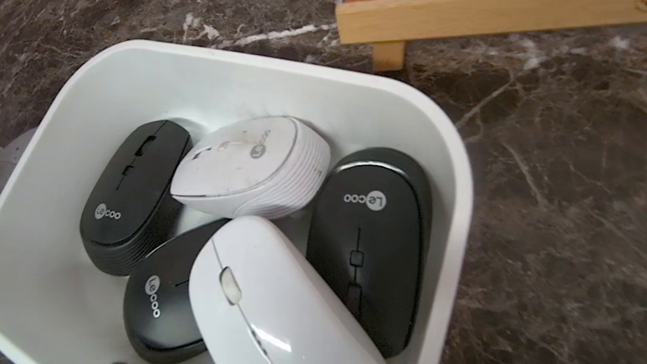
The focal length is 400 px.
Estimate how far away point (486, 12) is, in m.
0.184
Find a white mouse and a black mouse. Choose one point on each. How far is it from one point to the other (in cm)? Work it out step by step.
White mouse: at (300, 363), depth ~ 16.1 cm
Black mouse: at (367, 245), depth ~ 18.6 cm
Gap across the image ~ 5.0 cm
Depth gap = 18.6 - 16.1 = 2.5 cm
Straight-line distance = sqrt(gap across the image**2 + depth gap**2) = sqrt(5.0**2 + 2.5**2) = 5.6 cm
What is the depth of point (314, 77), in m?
0.189
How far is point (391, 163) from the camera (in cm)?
20.0
